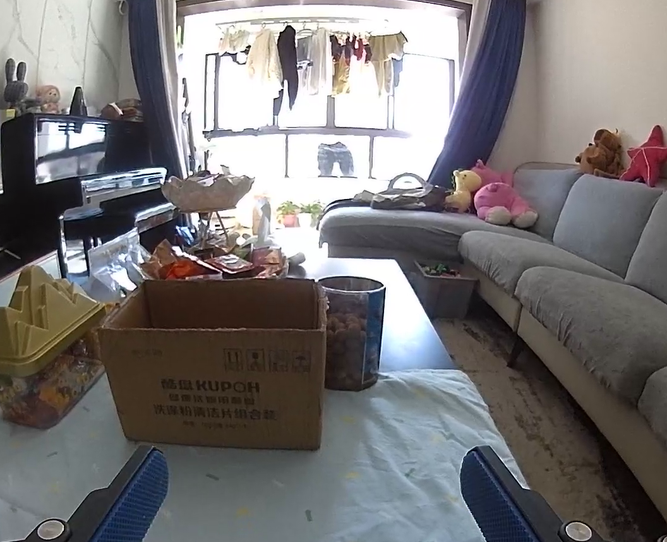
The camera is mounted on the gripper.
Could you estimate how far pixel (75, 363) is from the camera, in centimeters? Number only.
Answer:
44.6
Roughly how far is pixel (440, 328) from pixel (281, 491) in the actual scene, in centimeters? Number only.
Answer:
148.4
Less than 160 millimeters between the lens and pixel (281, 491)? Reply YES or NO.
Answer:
NO
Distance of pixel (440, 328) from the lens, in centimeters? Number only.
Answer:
171.3
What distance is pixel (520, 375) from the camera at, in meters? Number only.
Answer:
1.317
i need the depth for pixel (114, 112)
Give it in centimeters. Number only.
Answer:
227.1
